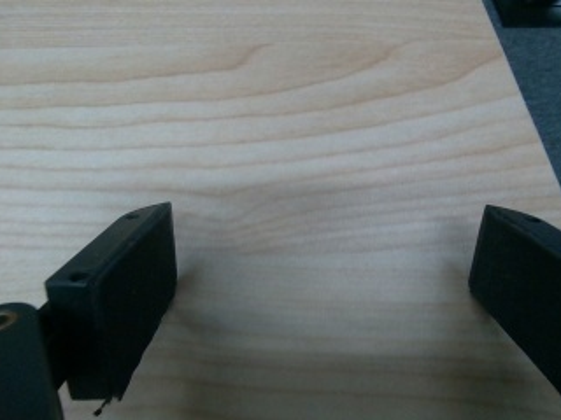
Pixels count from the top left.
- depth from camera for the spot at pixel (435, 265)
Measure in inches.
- 4.2 in
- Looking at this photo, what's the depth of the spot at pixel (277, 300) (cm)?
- 10.3 cm
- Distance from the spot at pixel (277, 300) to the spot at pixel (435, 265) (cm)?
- 4.5 cm
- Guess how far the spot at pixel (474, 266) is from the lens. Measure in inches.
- 3.8 in
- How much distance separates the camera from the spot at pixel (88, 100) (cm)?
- 13.5 cm
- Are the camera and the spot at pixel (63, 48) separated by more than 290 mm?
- No
